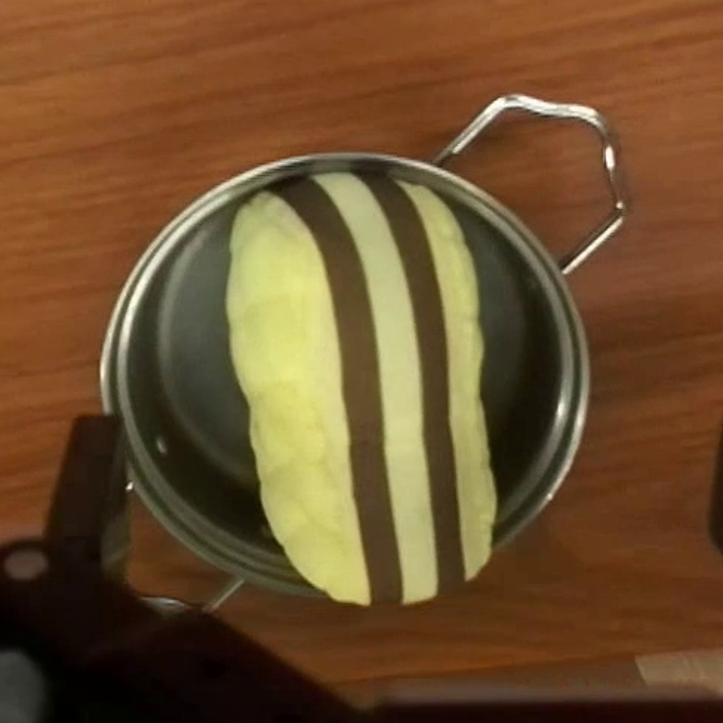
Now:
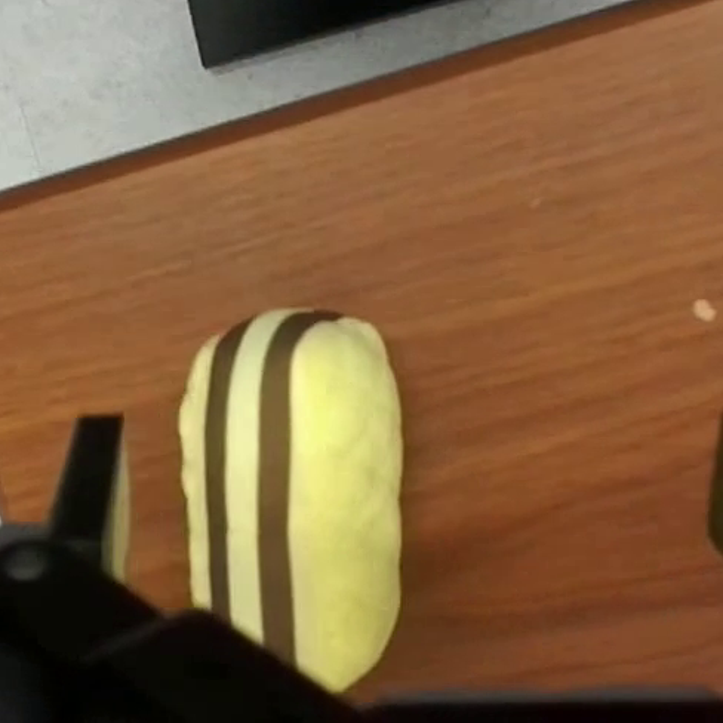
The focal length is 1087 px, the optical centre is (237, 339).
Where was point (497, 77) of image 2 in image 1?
out of view
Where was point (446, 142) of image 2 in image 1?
out of view
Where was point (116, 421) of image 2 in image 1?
on the gripper
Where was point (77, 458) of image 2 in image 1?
on the gripper
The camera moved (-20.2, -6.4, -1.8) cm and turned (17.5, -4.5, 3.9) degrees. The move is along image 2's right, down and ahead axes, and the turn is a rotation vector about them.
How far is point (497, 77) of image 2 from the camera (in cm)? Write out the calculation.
Match in image 1: out of view, so can't triangulate
Depth ≈ 26.3 cm
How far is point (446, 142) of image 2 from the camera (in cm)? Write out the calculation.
Match in image 1: out of view, so can't triangulate
Depth ≈ 26.7 cm
